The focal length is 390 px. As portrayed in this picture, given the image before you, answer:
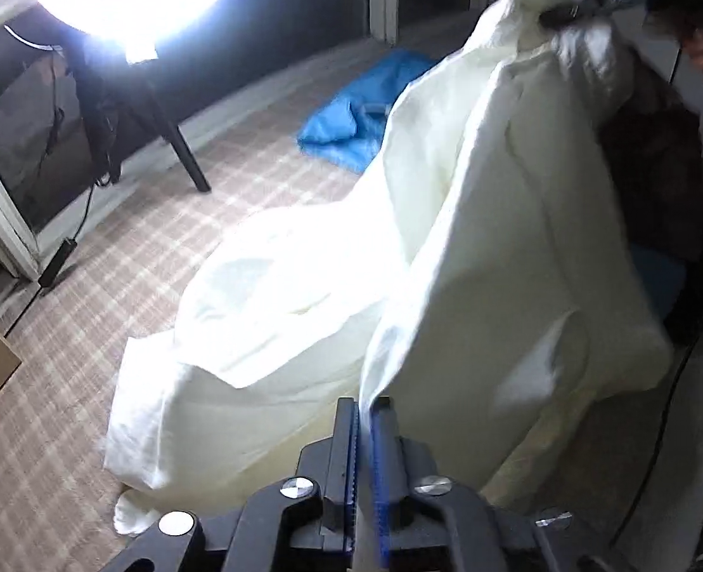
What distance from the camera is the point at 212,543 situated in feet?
0.198

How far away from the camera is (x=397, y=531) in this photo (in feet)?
0.211

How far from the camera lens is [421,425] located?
0.385 ft

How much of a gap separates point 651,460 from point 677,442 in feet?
0.127

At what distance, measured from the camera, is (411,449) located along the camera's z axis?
89mm

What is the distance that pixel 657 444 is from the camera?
0.814 ft

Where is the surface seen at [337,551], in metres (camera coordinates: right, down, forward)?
(-0.003, 0.050, 0.061)

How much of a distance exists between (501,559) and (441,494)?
21 millimetres

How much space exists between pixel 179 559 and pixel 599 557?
7.4 cm

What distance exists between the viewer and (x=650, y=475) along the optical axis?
23.3 centimetres

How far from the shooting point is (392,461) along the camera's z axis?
8.1 centimetres

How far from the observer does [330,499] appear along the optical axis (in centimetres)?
7.1

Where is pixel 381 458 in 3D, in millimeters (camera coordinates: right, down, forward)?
(7, 39, 83)

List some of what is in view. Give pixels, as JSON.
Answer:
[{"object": "checked mat", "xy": [216, 207]}, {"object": "blue cloth", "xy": [362, 121]}]

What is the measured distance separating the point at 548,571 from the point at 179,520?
0.230ft
